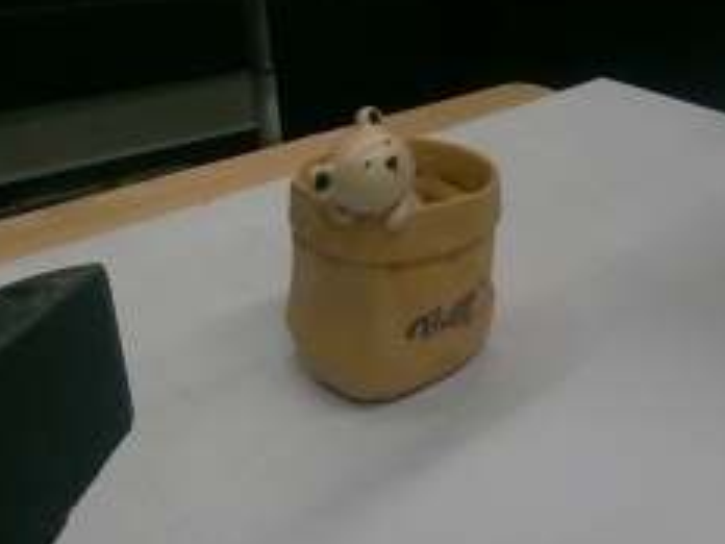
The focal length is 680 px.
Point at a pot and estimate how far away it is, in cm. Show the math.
Location: (392, 286)
Edge pixels: (292, 254), (492, 254)
Size in the image = 492 - 292 = 200 px
Actual size: about 7.3 cm
Depth = focal length * actual size / size in the image = 680 * 7.3 / 200 = 24.8 cm
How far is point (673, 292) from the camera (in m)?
0.330
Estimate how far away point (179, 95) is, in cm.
166.4
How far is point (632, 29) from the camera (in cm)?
137.1
